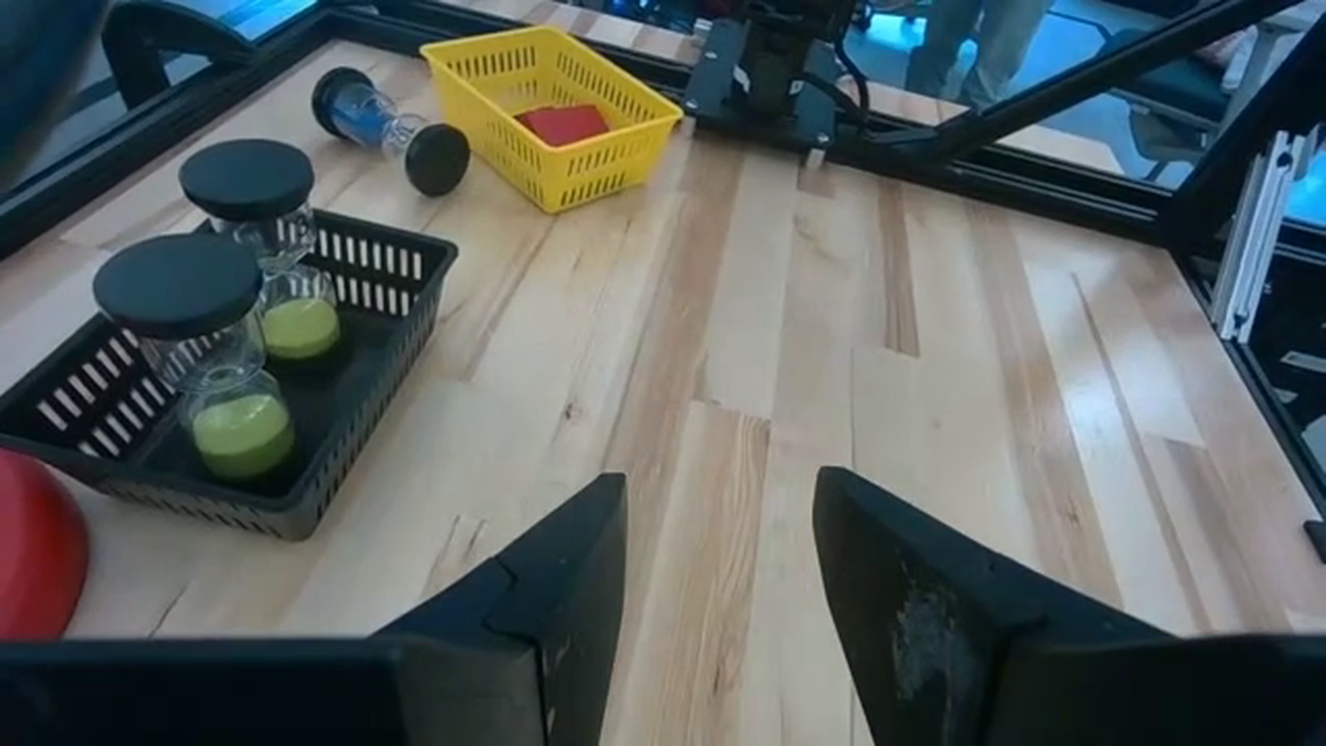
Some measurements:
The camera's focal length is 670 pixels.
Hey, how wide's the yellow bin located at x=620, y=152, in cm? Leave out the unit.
17.1
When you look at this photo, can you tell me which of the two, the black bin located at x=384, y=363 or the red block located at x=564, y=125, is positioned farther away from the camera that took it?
red block
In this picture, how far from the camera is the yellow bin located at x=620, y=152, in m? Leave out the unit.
0.438
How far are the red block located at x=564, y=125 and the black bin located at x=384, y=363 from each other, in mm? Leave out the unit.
251
